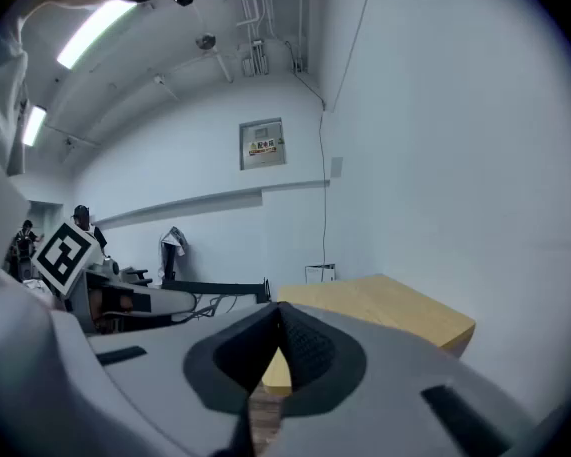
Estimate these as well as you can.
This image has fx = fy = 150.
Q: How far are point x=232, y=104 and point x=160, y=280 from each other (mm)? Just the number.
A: 2088
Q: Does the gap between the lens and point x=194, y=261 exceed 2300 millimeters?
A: no
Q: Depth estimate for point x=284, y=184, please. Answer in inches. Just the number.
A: 53.8
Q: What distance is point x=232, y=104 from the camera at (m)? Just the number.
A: 1.406
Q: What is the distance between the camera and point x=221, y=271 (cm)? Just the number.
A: 151.1
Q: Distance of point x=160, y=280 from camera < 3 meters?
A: yes
